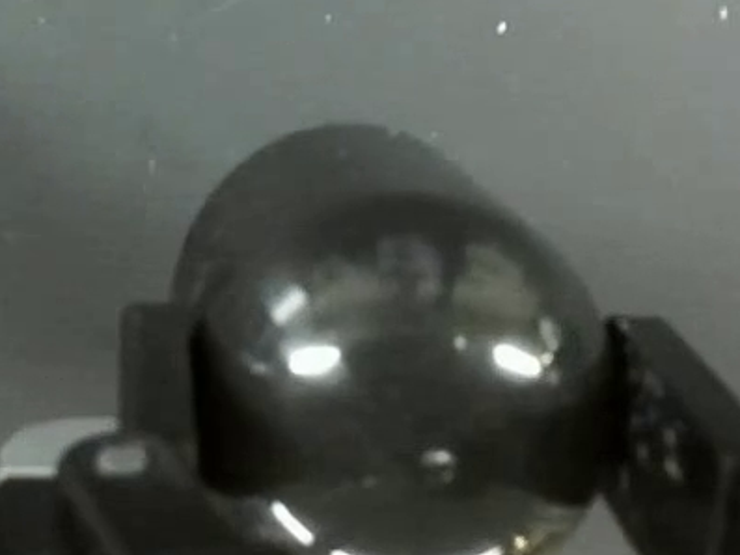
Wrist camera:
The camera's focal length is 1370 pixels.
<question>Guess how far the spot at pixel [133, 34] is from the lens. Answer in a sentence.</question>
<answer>Looking through the camera, the spot at pixel [133, 34] is about 284 millimeters away.</answer>
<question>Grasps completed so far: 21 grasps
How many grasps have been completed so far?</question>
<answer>So far, 21 grasps have been completed.</answer>
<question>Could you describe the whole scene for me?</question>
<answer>A shiny, dark, rounded object fills the middle of the view, with bright reflections on its surface. Dark gripper parts sit on either side of it, and behind it is a plain grey surface with a few small bright specks.</answer>
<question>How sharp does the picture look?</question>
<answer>Rather soft and blurry.</answer>
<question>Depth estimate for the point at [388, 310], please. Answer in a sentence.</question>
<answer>The point at [388, 310] is at a depth of 153 millimeters.</answer>
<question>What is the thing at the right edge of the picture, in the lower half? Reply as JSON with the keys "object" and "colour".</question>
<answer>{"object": "gripper finger", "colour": "black"}</answer>
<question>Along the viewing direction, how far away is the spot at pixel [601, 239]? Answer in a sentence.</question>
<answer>Measured from the camera, the spot at pixel [601, 239] is 316 millimeters away.</answer>
